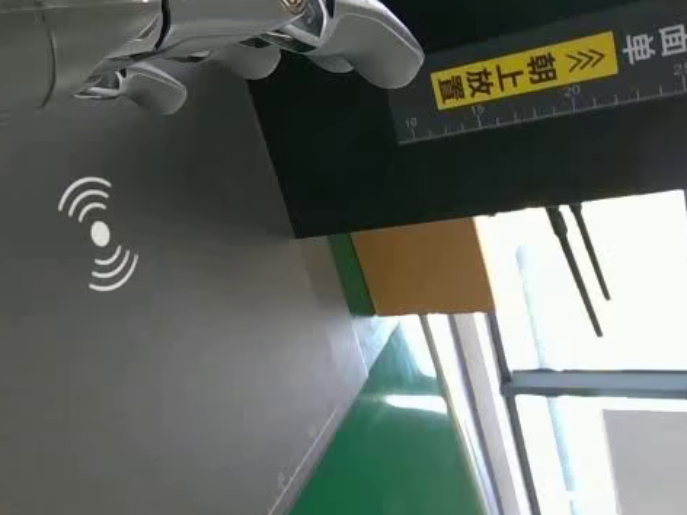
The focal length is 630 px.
farther from camera: the point at (664,120) than the point at (328,214)?
Answer: no
In this picture, how far from the camera is the point at (668,50) (centimeters)?
Answer: 32.6 cm from the camera.
From the camera's viewpoint, is the point at (386,280) closer in than the point at (600,13)?
Answer: no
What's the camera's distance to the point at (486,70) (centimeters)?
Answer: Close to 36.1 cm.
What's the depth to the point at (491,114) (centimeters)?
Answer: Estimated at 37.0 cm.
The point at (668,50) is how far from the point at (600,13) (centimeters)?
Answer: I'd say 3.7 cm.
